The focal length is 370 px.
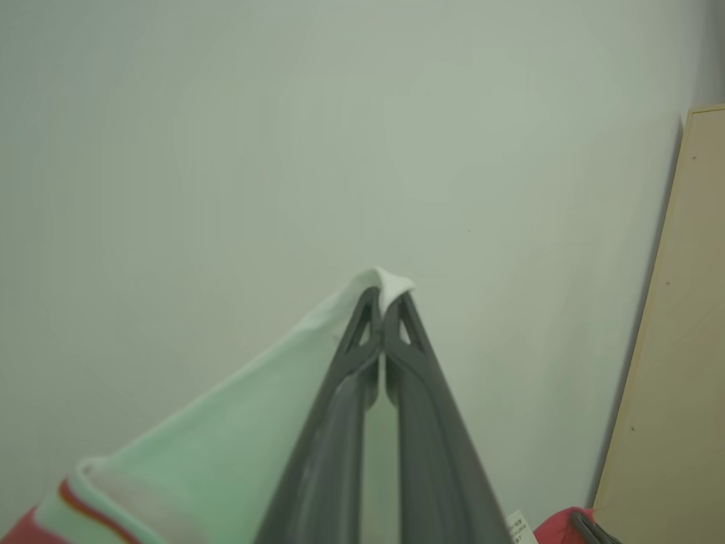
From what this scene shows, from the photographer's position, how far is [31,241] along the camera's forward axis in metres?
0.31

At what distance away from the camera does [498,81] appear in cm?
63.2

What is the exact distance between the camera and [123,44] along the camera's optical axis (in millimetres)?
335

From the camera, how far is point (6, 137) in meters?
0.29

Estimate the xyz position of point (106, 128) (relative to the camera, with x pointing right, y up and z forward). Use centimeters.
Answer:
(-22.8, 12.7, 33.2)

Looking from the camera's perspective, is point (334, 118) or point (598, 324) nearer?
point (334, 118)

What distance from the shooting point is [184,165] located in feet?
1.22

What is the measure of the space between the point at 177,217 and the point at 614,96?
40.00 inches

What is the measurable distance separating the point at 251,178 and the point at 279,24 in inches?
6.90

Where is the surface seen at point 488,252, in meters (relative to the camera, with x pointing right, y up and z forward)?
(0.227, 0.034, 0.651)

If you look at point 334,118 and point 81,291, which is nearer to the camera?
point 81,291

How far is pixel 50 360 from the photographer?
32.2 centimetres

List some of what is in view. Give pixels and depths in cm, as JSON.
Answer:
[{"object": "pale wall", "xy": [195, 152], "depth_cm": 37.5}]

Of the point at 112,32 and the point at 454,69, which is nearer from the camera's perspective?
the point at 112,32

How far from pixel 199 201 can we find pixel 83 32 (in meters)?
0.17

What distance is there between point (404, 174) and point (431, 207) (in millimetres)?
70

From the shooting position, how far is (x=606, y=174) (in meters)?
0.88

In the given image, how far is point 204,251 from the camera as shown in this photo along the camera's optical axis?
1.271 feet
